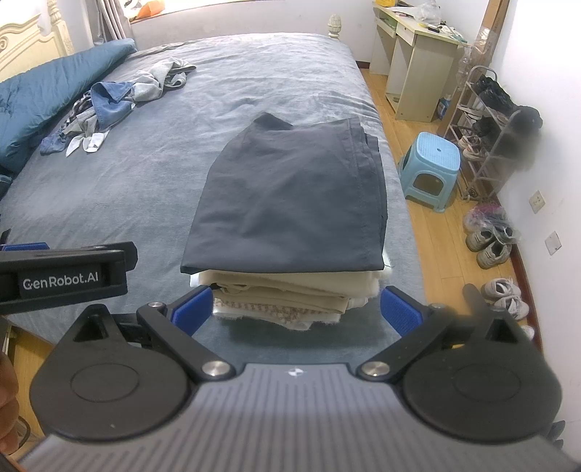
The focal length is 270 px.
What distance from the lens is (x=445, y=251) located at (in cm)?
129.0

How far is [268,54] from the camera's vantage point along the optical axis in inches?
49.19

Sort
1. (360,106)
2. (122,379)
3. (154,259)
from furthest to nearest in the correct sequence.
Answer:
1. (360,106)
2. (154,259)
3. (122,379)

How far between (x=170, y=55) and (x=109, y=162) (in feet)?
3.464

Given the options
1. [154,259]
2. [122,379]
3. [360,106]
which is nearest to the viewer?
[122,379]

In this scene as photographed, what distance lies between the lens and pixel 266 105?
3.061 ft

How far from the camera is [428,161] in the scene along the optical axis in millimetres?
1244

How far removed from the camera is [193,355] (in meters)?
0.063

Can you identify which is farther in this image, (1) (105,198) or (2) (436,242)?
(2) (436,242)

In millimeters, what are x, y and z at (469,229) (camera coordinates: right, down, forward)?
(1002, -25, 1328)

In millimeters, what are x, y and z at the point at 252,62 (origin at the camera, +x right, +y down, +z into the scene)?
(-218, -875, 1178)

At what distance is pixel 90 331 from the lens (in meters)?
0.070

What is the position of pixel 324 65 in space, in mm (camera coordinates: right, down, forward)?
(146, -842, 1167)

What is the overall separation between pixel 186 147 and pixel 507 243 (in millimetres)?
1602

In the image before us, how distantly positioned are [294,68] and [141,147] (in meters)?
0.799

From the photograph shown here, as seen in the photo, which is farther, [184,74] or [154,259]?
[184,74]

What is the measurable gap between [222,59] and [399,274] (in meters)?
1.384

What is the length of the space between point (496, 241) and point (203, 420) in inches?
61.70

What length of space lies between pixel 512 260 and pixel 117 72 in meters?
2.695

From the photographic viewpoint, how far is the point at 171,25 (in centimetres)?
173.2

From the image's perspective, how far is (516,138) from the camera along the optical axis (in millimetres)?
988

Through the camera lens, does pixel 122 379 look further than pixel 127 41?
No

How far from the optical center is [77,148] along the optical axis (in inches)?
33.22
